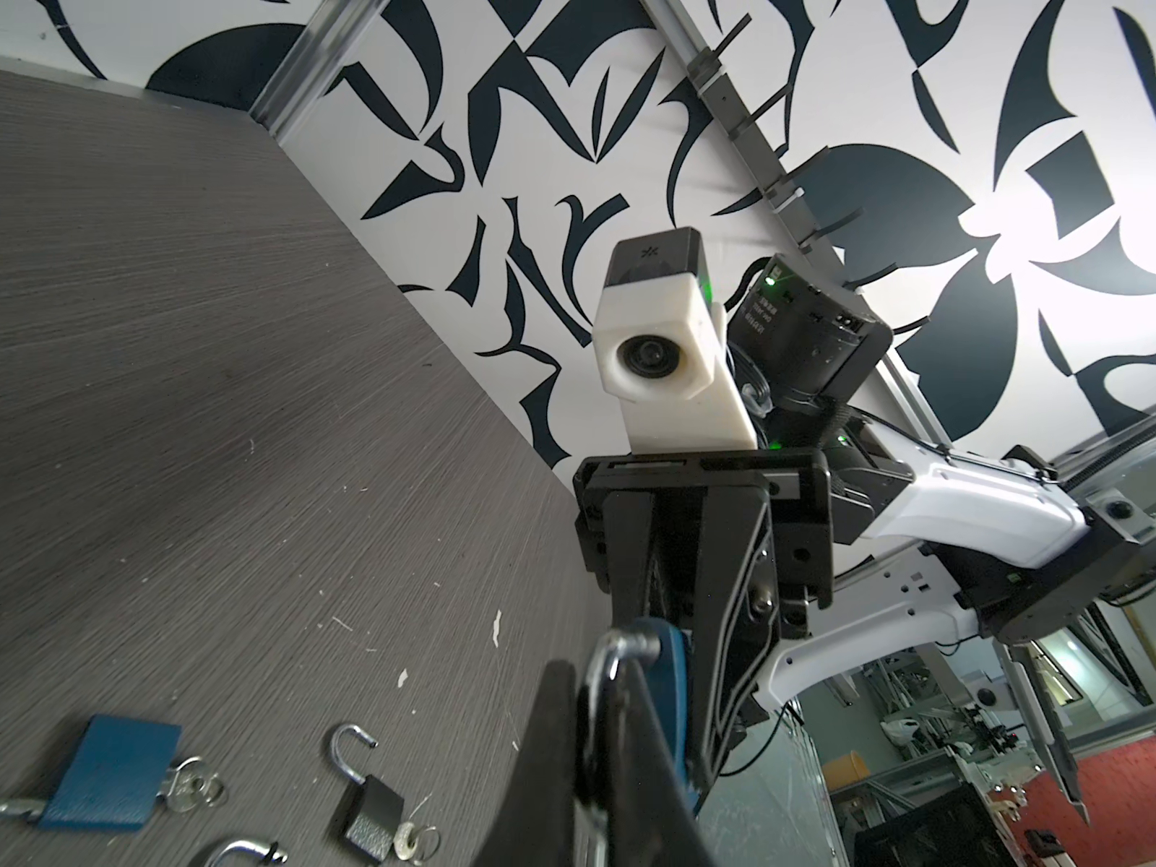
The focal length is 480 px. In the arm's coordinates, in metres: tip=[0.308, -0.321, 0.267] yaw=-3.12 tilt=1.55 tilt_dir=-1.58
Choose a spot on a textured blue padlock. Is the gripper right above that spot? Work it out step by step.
Textured blue padlock: pixel (109, 787)
Spot straight below the gripper: below the image
Error right in the image ≈ -0.033 m
Error up in the image ≈ 0.052 m
Image right, in the arm's axes = (cos(yaw), sin(yaw)) = (cos(-3.12), sin(-3.12)) = (-1.000, -0.022)
Image up, in the arm's axes = (-sin(yaw), cos(yaw)) = (0.022, -1.000)
Move = error right × image right + error up × image up = -0.033 × (-1.000, -0.022) + 0.052 × (0.022, -1.000) = (0.034, -0.051) m
Target = tip + move = (0.308, -0.321) + (0.034, -0.051) = (0.342, -0.372) m
Length of the move = √(0.034² + (-0.051)²) = 0.061 m
Lined up (within 0.02 m)? 0.061 ≥ 0.02, so no
